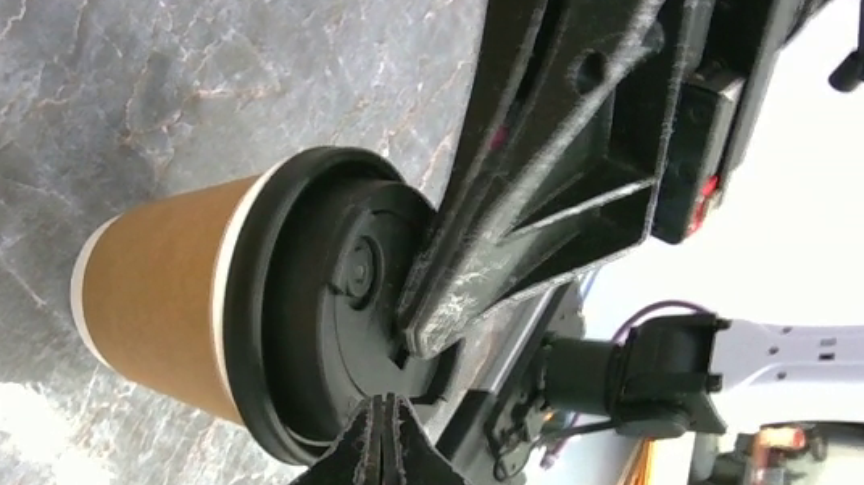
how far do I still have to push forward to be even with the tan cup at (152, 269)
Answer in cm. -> ~4.0 centimetres
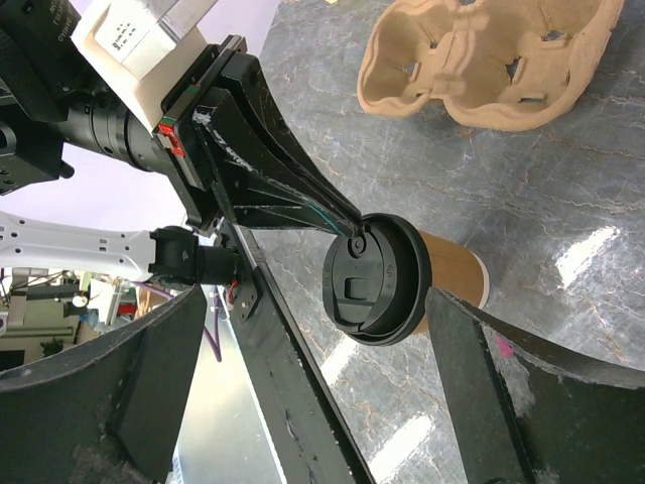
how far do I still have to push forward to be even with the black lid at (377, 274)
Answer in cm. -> ~6.2 centimetres
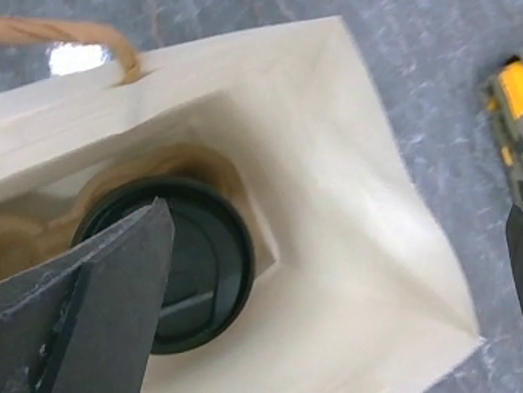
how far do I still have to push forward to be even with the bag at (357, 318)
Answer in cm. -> ~1.5 centimetres
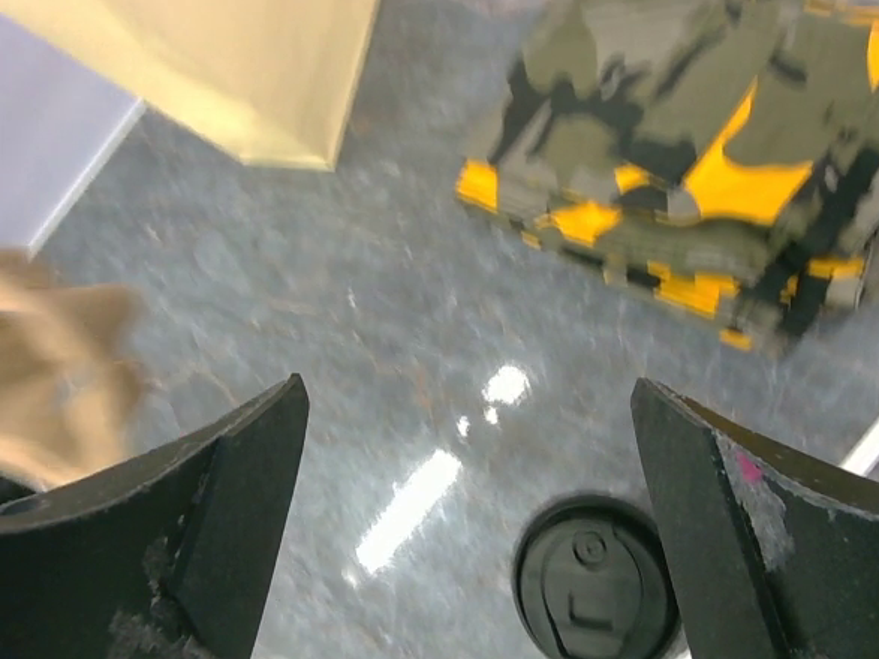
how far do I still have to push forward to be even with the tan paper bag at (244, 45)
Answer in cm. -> ~33.3 centimetres
